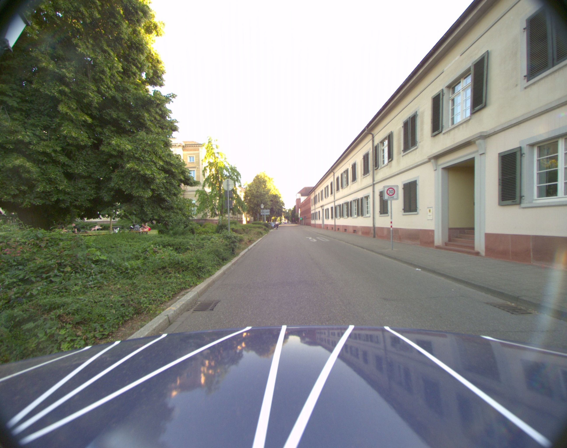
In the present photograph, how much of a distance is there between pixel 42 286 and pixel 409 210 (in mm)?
13086

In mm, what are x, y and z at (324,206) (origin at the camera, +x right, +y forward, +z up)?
(6622, 33341, 3307)

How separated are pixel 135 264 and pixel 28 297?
7.84ft

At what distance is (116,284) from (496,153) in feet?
36.0

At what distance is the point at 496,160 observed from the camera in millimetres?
6281

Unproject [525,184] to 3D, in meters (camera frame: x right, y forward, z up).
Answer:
(6.71, 5.55, 1.17)

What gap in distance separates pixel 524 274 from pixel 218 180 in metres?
43.3

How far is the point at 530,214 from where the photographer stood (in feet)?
17.8

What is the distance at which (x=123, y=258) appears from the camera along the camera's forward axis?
5.91 metres

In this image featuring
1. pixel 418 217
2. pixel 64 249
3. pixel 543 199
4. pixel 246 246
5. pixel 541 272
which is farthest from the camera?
pixel 246 246

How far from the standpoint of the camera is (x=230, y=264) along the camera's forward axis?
24.8 feet

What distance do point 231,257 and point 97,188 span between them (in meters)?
6.18

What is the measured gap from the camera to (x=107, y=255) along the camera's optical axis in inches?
223

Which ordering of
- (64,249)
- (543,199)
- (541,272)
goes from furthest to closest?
(543,199) > (541,272) > (64,249)

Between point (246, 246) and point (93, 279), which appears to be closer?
point (93, 279)

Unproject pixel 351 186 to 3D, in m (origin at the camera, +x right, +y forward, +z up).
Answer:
(6.67, 19.79, 3.92)

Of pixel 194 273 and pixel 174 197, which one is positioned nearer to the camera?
pixel 194 273

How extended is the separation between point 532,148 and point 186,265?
31.9 feet

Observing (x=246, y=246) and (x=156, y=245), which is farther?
(x=246, y=246)

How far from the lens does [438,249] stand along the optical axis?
27.9 feet

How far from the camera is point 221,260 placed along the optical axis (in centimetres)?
710

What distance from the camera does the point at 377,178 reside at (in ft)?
47.1

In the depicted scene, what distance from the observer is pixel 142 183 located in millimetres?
7827
